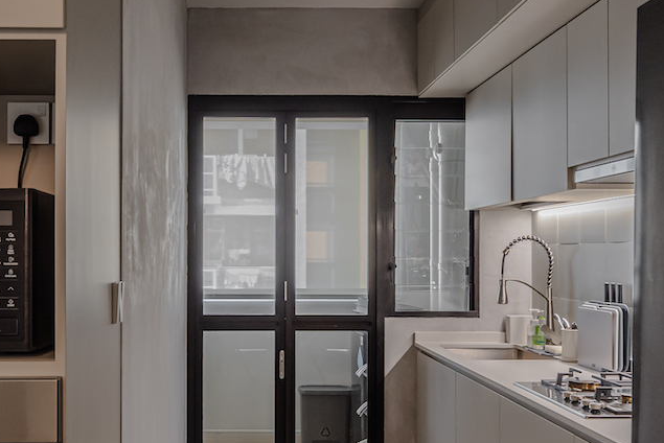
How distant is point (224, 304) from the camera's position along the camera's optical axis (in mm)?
3403

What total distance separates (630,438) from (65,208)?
1.43 m

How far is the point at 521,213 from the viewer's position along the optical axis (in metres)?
3.52

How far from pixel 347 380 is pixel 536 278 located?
3.63 ft

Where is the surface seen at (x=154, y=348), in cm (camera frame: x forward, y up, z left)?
(212, -43, 60)

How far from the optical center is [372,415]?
11.2 feet

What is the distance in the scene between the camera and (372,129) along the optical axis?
353cm

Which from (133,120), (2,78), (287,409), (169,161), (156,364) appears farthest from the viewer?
(287,409)

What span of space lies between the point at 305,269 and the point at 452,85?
1.19 meters

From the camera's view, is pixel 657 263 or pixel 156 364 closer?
pixel 657 263

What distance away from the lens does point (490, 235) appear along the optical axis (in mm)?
3517

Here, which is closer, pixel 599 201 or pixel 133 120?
pixel 133 120

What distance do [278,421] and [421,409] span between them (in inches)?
29.4

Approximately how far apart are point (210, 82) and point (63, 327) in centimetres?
252

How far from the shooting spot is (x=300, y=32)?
3.48 meters

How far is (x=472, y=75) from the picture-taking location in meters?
3.18

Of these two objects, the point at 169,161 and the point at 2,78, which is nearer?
the point at 2,78

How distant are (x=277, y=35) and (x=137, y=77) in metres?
1.77

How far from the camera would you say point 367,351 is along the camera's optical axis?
11.4 feet

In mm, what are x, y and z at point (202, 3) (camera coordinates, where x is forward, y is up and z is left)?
(3368, 1122, 679)

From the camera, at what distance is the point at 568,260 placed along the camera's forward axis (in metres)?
3.06

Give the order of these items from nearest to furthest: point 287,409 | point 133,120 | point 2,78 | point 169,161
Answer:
point 2,78 < point 133,120 < point 169,161 < point 287,409

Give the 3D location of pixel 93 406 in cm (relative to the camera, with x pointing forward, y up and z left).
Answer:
(123, -37, 47)
